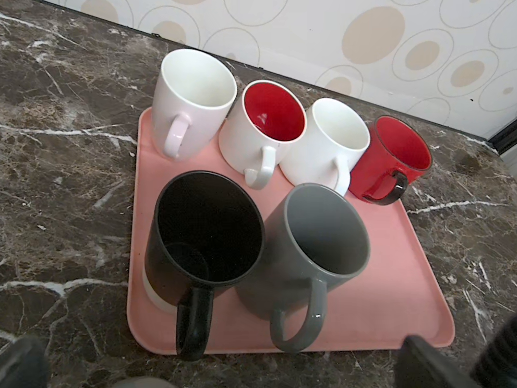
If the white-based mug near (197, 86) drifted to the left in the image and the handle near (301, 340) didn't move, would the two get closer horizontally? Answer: No
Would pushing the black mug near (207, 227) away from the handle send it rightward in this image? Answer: No
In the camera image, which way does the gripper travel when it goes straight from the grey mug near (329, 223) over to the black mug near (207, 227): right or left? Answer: Left
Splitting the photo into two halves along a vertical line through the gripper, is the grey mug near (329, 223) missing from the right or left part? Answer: Left
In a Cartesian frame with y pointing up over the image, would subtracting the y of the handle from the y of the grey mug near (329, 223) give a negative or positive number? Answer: Positive
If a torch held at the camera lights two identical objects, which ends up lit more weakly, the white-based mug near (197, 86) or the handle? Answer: The white-based mug
